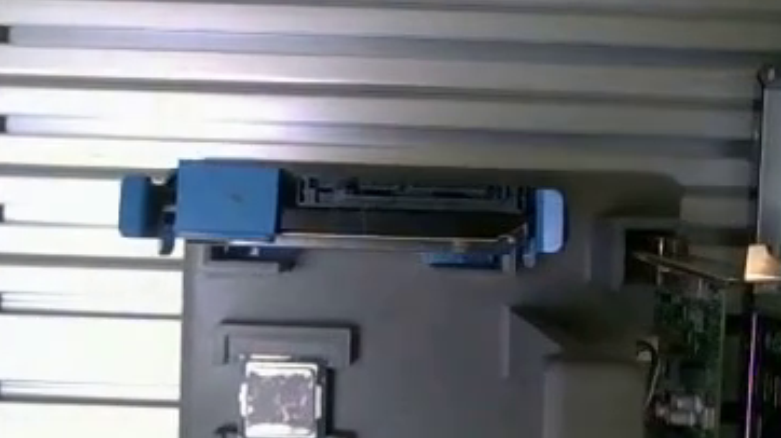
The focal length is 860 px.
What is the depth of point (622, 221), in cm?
33.8
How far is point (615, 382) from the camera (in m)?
0.235
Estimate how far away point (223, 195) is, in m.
0.218
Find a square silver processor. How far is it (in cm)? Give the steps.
Location: (281, 391)
Edges: (240, 399), (322, 399)
Apparent span = 322 - 240 = 82 px
Physical span: about 3.4 cm
Distance = focal length * physical span / apparent span = 860 * 3.4 / 82 = 35.7 cm
